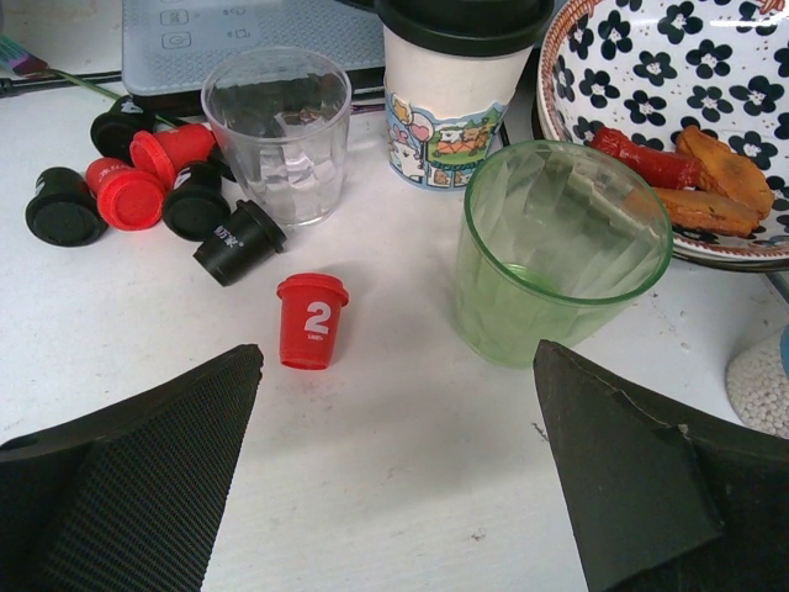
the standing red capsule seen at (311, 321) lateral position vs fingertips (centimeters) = left 3.6
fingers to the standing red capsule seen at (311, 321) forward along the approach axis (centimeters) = 5.9
